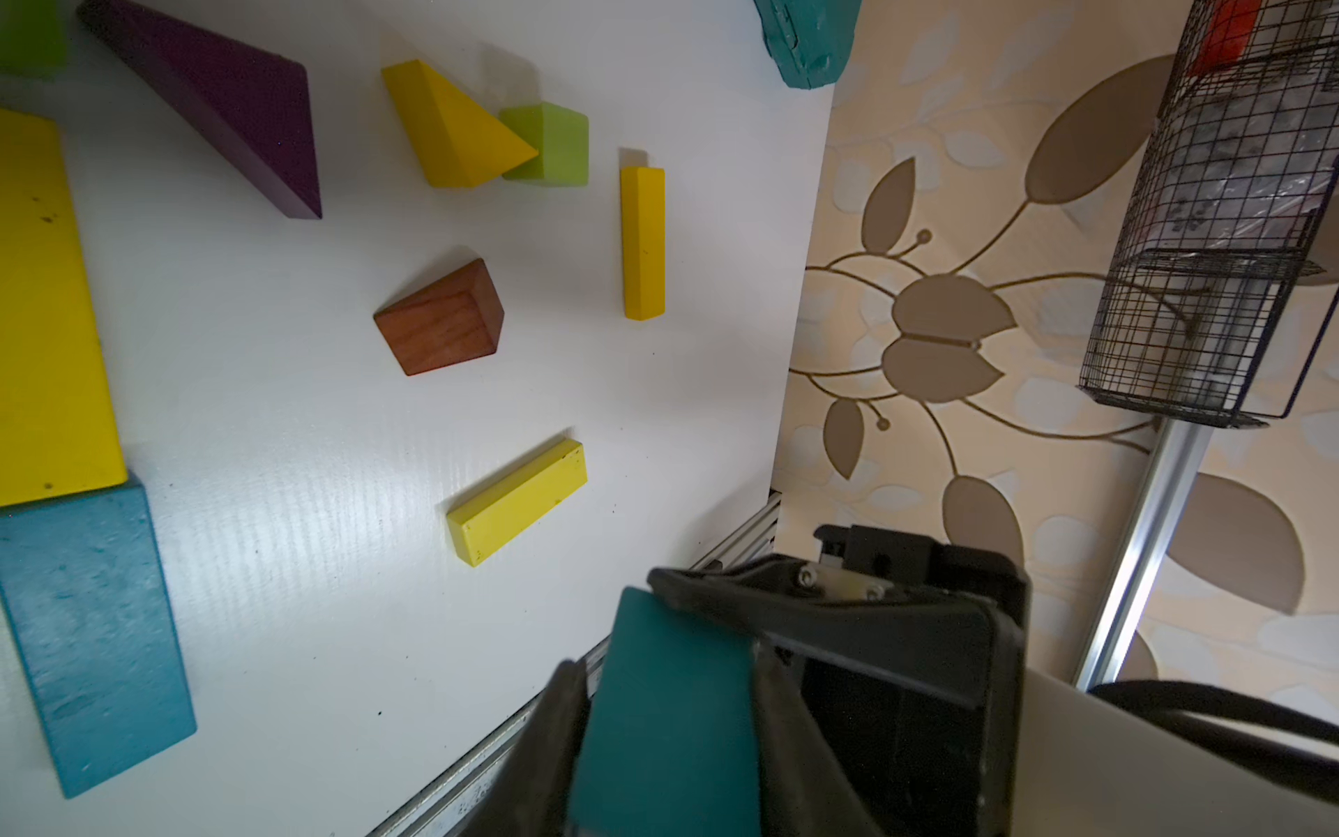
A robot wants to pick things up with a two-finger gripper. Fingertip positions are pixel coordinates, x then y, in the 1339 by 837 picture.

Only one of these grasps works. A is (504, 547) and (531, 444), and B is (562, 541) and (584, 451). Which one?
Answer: A

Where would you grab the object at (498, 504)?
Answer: [[519, 437], [540, 531]]

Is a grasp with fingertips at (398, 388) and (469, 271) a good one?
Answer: No

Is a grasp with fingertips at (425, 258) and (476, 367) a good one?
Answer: Yes

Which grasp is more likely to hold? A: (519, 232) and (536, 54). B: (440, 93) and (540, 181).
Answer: A

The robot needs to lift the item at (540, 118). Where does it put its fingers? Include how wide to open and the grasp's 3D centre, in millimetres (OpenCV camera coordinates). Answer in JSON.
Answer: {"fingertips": [[483, 73], [490, 210]], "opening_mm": 52, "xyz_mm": [-82, -115, 210]}

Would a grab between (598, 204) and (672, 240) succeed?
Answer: Yes

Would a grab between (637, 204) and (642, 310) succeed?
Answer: No

